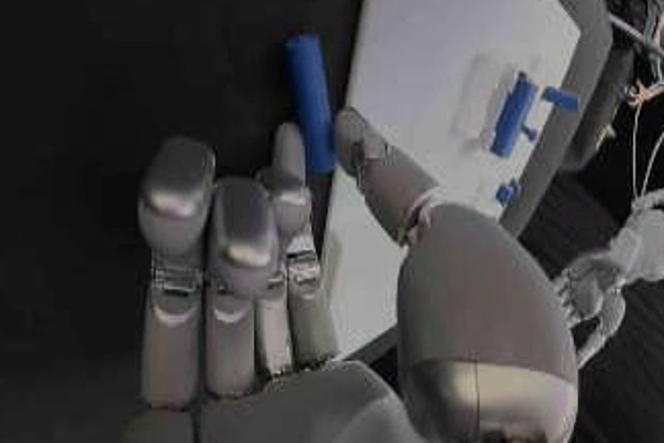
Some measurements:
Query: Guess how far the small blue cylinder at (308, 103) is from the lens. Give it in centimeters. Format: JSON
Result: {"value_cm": 11.7}
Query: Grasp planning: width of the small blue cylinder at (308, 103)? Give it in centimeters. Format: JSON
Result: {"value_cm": 1.6}
